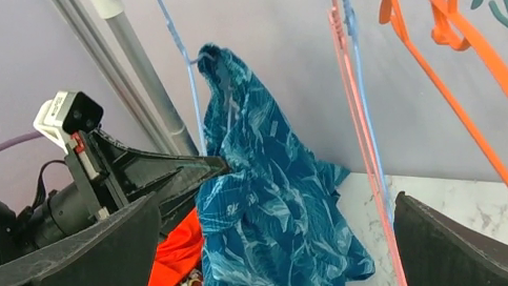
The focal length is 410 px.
1. What advance is still needed to bring the fingertips level with the printed cloth seen at 281,254 (mm)? Just the number.
104
2. How far does the printed cloth seen at 281,254 sit to either side of the jaws (mm)?
right: 3
